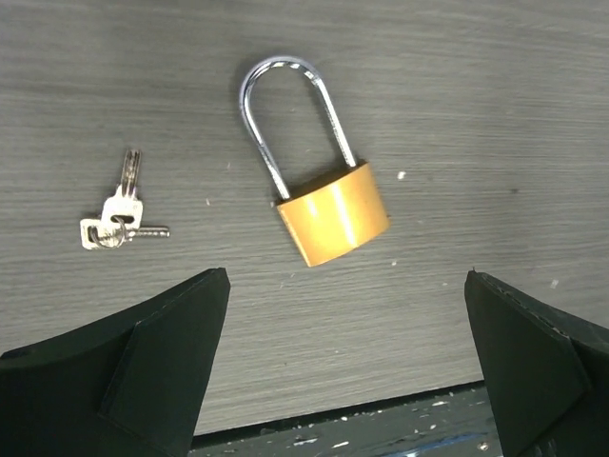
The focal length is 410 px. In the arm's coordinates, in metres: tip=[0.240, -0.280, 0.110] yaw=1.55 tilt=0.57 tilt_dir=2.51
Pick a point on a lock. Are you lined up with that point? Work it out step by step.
Lock: at (334, 216)
Spot straight below the gripper: (292, 202)
Gap right in the image ≈ 0.022 m
Gap up in the image ≈ -0.009 m
Image right, in the arm's axes = (cos(yaw), sin(yaw)) = (cos(1.55), sin(1.55)) = (0.021, 1.000)
Image up, in the arm's axes = (-sin(yaw), cos(yaw)) = (-1.000, 0.021)
Move = gap right × image right + gap up × image up = 0.022 × (0.021, 1.000) + (-0.009) × (-1.000, 0.021) = (0.009, 0.022) m
New position = tip + move = (0.240, -0.280) + (0.009, 0.022) = (0.249, -0.258) m
Distance to move = √(0.009² + 0.022²) = 0.024 m
Lined up (within 0.02 m)? 0.024 ≥ 0.02, so no
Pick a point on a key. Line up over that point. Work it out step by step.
Key: at (122, 205)
Spot straight below the gripper: (292, 202)
Gap right in the image ≈ -0.084 m
Gap up in the image ≈ 0.005 m
Image right, in the arm's axes = (cos(yaw), sin(yaw)) = (cos(1.55), sin(1.55)) = (0.021, 1.000)
Image up, in the arm's axes = (-sin(yaw), cos(yaw)) = (-1.000, 0.021)
Move = gap right × image right + gap up × image up = -0.084 × (0.021, 1.000) + 0.005 × (-1.000, 0.021) = (-0.007, -0.084) m
New position = tip + move = (0.240, -0.280) + (-0.007, -0.084) = (0.233, -0.364) m
Distance to move = √((-0.007)² + (-0.084)²) = 0.084 m
Lined up before moving (within 0.02 m)? 0.084 ≥ 0.02, so no
